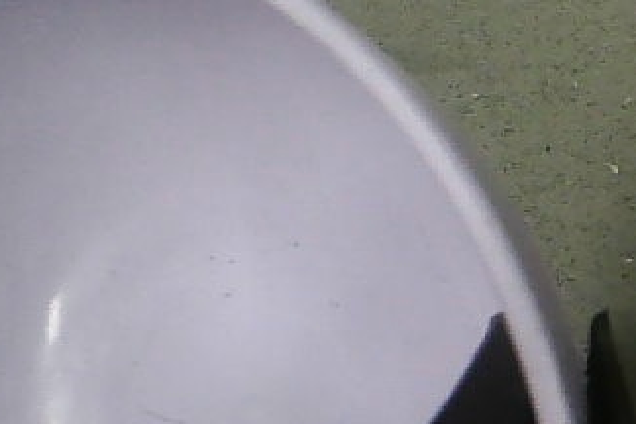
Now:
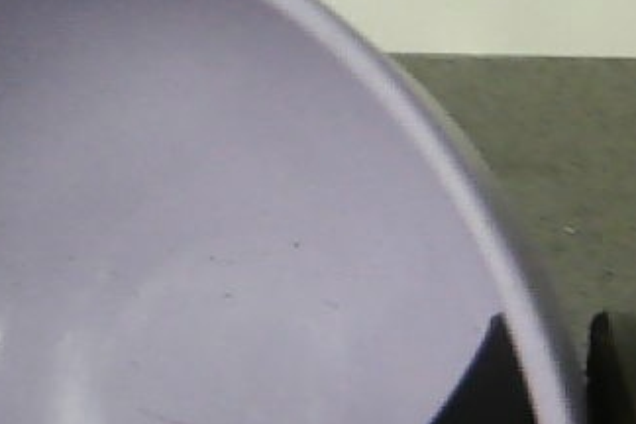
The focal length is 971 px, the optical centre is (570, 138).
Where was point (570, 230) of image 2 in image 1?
[480, 96]
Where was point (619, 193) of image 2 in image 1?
[525, 64]
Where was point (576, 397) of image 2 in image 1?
on the gripper
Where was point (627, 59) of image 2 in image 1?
out of view
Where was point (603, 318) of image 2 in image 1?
on the gripper
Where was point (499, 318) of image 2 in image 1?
on the gripper
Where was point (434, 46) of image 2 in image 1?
out of view
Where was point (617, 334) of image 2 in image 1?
on the gripper
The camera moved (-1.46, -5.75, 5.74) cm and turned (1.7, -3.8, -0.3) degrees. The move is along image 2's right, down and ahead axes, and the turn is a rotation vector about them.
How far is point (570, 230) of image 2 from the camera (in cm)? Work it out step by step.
Same point in image 1: (480, 96)
Lens distortion: small
Without the rotation = (480, 96) rotated by (-1.7, 3.8, 0.3) degrees = (545, 125)
Disparity in y = 125 - 230 = -105 px
Pixels from centre = 125 - 138 = -13 px
Depth = (focal length * move down - pixels from centre * move ahead) / disparity = (971 * (-5.75) - (-13) * 5.74) / (-105) = (-5583.25 - (-74.62)) / (-105) = -5508.63 / (-105) = 52.5 cm
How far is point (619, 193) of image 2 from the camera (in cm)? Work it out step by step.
Same point in image 1: (525, 64)
Lens distortion: small
Without the rotation = (525, 64) rotated by (-1.7, 3.8, 0.3) degrees = (590, 93)
Disparity in y = 93 - 193 = -100 px
Pixels from centre = 93 - 138 = -45 px
Depth = (focal length * move down - pixels from centre * move ahead) / disparity = (971 * (-5.75) - (-45) * 5.74) / (-100) = (-5583.25 - (-258.3)) / (-100) = -5324.95 / (-100) = 53.2 cm
